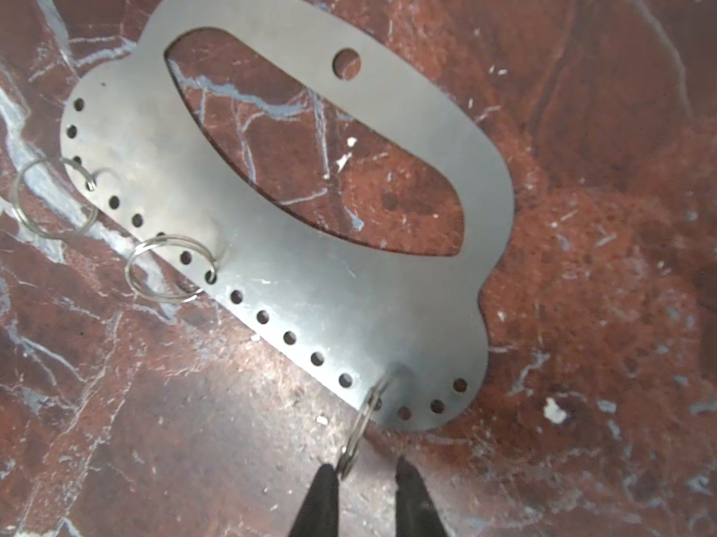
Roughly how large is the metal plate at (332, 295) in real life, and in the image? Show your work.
Actual size: about 13.8 cm
Edge pixels: (87, 72), (481, 289)
Apparent size = sqrt((481 - 87)^2 + (289 - 72)^2) = 450 px
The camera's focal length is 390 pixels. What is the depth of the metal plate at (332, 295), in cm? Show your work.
Depth = focal length * actual size / apparent size = 390 * 13.8 / 450 = 12.0 cm
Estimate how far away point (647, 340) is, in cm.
9.8
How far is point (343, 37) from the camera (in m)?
0.11
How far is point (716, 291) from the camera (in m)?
0.09
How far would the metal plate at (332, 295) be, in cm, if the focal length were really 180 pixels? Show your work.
Depth = focal length * actual size / apparent size = 180 * 13.8 / 450 = 5.5 cm
